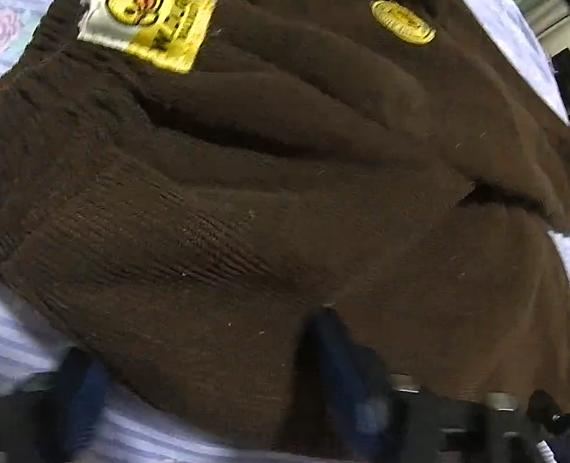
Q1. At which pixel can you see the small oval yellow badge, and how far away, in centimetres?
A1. (402, 20), 19.0 centimetres

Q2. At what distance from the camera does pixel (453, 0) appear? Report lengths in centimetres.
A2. ~22.5 centimetres

